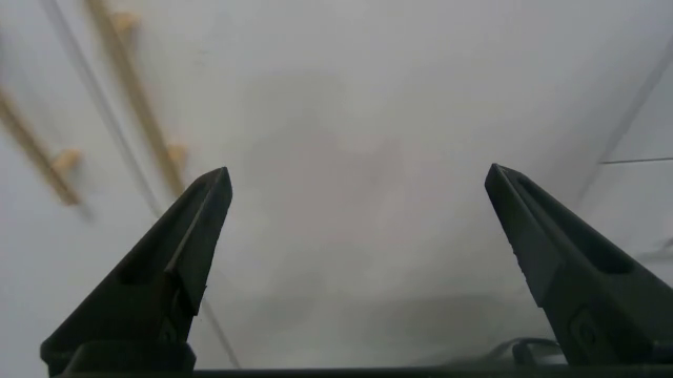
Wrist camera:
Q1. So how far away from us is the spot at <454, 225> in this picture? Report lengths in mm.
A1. 326 mm

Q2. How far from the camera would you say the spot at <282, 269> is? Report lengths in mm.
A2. 364 mm

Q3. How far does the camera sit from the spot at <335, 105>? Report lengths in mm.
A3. 225 mm

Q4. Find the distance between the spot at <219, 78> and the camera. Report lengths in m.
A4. 0.207 m

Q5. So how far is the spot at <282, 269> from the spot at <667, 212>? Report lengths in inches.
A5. 15.4 in

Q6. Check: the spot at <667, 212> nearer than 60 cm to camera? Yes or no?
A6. yes

